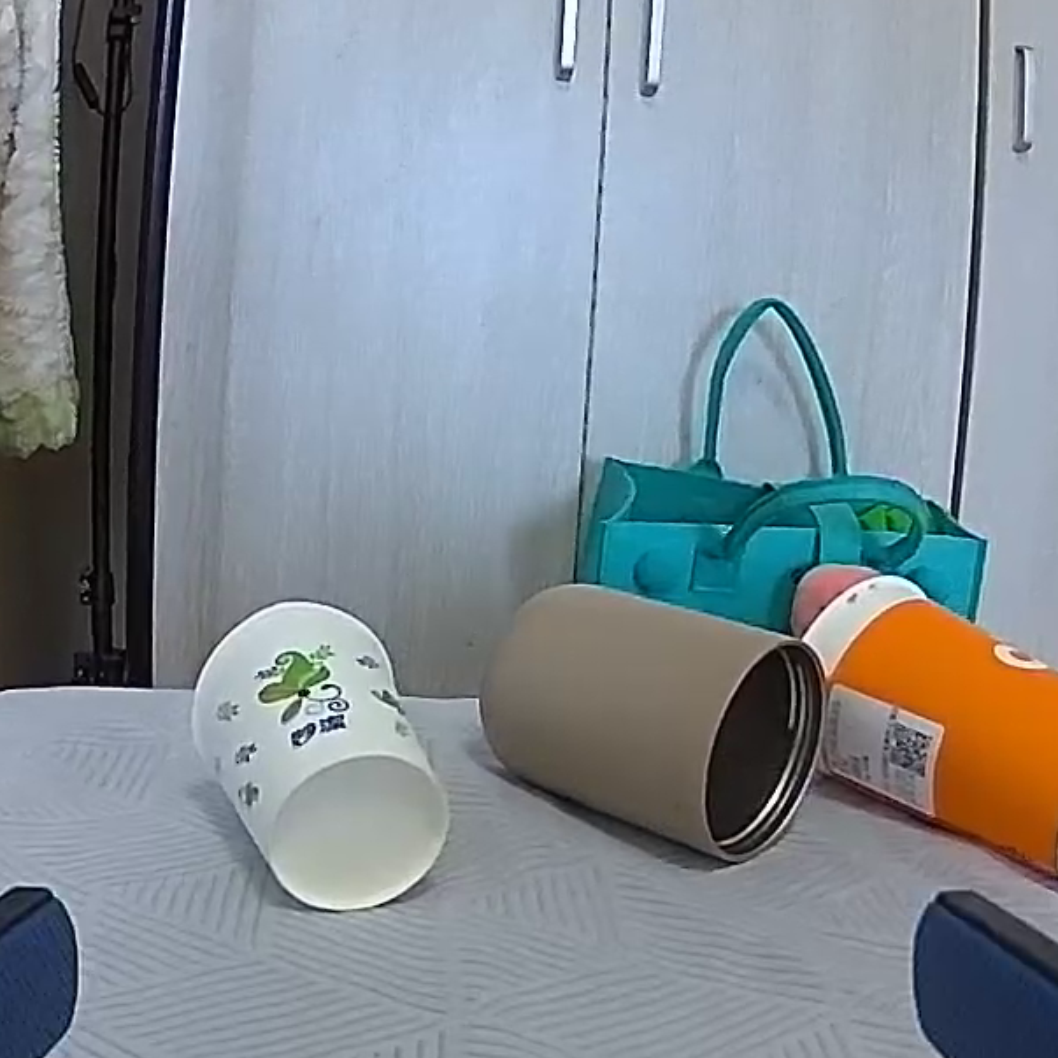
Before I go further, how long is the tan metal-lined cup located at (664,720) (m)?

0.119 meters

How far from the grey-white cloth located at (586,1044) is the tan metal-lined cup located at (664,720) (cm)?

13.0 centimeters

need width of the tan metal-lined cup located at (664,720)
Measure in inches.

2.8 inches

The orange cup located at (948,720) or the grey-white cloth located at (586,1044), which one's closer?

the grey-white cloth

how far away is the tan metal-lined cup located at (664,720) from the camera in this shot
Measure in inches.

16.0 inches

